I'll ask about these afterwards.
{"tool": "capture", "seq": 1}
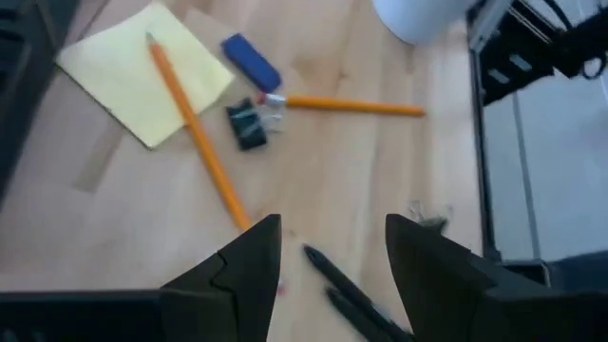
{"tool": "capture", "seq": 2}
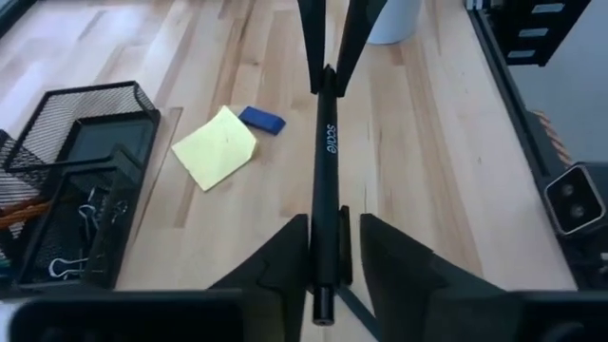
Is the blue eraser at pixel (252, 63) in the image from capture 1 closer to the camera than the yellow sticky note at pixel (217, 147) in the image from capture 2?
Yes
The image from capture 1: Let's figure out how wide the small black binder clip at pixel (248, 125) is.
1.9 cm
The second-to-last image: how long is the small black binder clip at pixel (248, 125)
3.3 cm
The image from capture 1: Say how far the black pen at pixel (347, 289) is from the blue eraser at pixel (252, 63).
17.7 cm
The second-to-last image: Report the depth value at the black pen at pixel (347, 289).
20.8 cm
